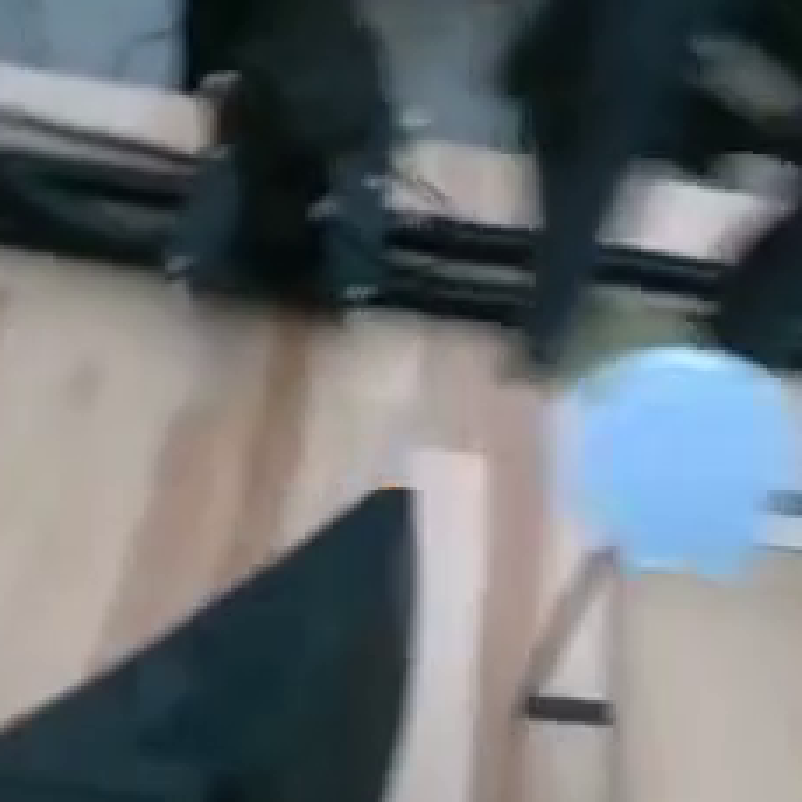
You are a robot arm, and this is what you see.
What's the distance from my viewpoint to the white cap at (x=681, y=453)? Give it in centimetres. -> About 13.7 cm
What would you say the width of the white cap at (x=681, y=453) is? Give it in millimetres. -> About 28 mm
